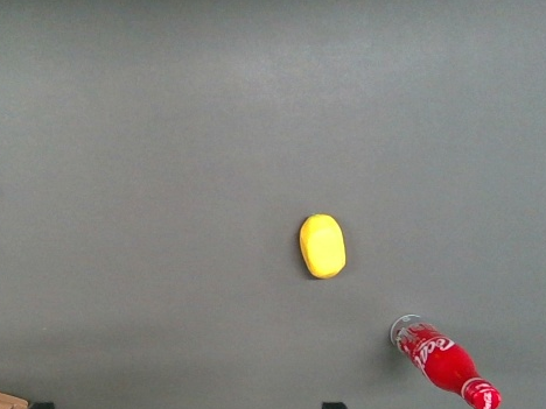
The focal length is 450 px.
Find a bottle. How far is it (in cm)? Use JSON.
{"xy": [443, 361], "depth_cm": 47.4}
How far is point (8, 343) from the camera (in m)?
0.61
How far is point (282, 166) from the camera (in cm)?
56.7
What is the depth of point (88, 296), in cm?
59.7
